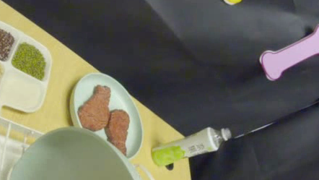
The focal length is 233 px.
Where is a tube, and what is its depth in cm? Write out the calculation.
Pixel: (190, 145)
Edge pixels: (153, 158), (231, 133)
Size in the image = sqrt((231 - 153)^2 + (158 - 133)^2) = 82 px
Real size ≈ 20.7 cm
Distance = focal length * real size / size in the image = 233 * 20.7 / 82 = 58.8 cm
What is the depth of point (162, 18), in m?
0.523
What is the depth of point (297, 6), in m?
0.494
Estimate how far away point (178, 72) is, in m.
0.694
